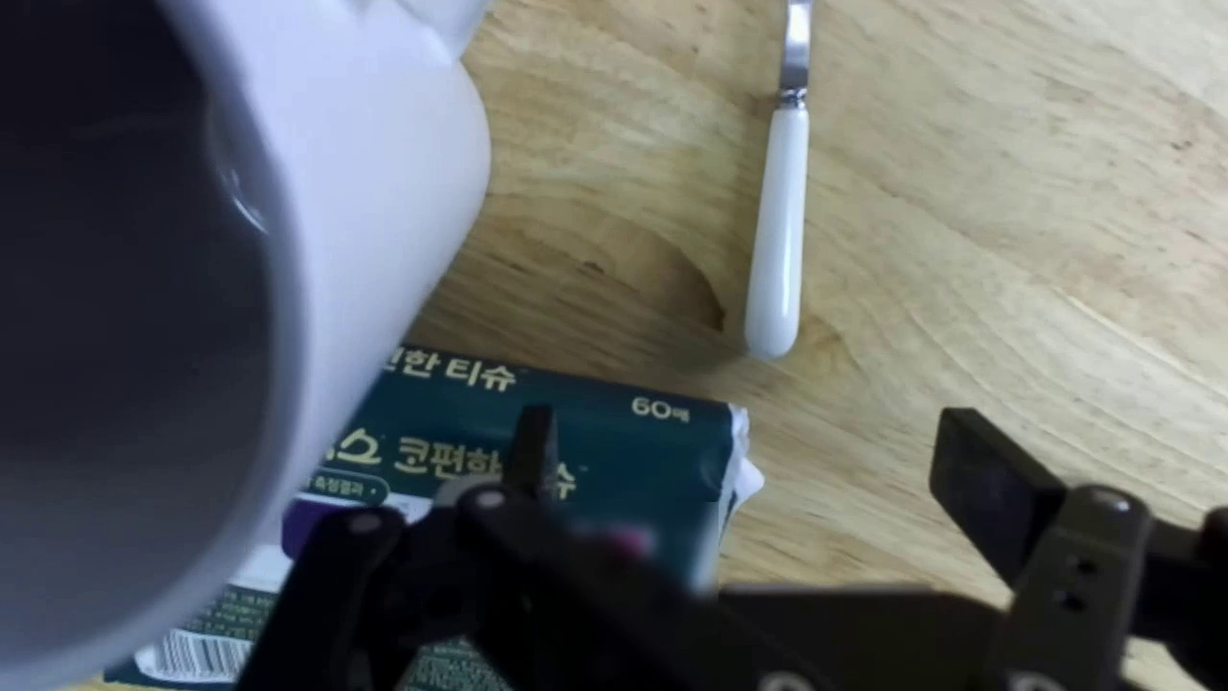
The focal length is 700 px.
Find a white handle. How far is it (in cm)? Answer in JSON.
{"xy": [773, 296], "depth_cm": 17.6}
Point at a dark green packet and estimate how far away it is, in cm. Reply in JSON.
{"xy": [654, 478], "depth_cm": 17.1}
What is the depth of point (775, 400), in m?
0.193
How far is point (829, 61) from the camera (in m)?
0.164
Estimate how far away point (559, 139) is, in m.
0.170
